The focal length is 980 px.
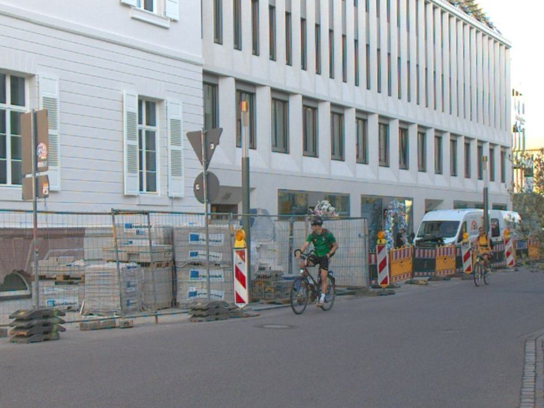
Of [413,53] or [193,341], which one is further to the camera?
[413,53]

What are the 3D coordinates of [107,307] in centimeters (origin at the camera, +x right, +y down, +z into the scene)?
(-330, 199, 1950)

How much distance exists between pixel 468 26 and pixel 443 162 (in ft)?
28.7

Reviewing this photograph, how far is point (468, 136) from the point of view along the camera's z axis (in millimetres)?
57482

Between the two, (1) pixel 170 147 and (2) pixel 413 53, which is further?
(2) pixel 413 53

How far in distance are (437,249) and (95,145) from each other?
13071 millimetres

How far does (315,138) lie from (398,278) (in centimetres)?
1103

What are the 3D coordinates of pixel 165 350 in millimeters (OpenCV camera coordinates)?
(-1412, 1846, 12917)

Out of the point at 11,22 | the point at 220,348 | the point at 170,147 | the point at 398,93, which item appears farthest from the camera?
the point at 398,93

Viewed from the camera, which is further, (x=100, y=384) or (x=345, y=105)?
(x=345, y=105)

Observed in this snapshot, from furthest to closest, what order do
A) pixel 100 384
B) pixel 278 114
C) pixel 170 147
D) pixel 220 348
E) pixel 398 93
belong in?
pixel 398 93
pixel 278 114
pixel 170 147
pixel 220 348
pixel 100 384

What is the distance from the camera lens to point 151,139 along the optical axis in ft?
94.5

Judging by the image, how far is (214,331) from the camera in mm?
15512

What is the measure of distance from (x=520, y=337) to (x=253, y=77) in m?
20.6

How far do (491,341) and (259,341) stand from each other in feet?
11.5

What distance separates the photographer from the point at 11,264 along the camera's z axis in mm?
22817

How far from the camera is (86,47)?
2562 centimetres

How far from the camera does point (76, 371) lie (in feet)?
36.5

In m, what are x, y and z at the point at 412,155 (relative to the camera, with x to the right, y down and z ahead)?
(6.91, -2.25, 49.17)

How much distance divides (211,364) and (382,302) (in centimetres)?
1008

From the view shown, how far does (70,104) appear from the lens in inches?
981

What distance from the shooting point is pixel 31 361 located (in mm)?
11917

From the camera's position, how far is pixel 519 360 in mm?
12796
